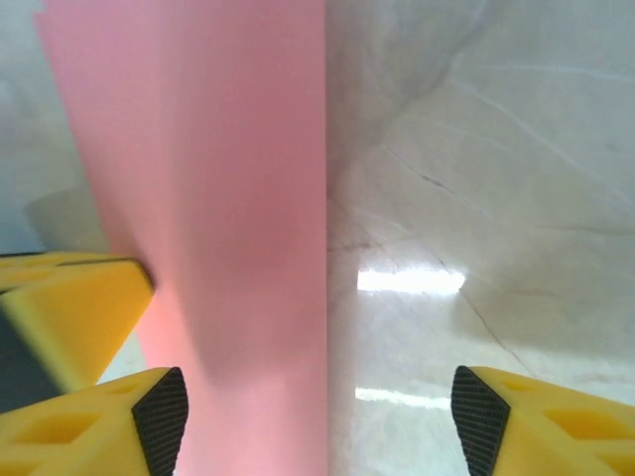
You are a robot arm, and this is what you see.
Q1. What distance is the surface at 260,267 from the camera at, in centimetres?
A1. 11.0 cm

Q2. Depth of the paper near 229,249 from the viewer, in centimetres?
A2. 11.0 cm

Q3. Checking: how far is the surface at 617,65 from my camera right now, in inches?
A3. 2.7 in

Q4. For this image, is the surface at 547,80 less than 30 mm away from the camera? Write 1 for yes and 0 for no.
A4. 0

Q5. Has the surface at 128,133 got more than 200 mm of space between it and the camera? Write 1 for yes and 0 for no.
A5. 0

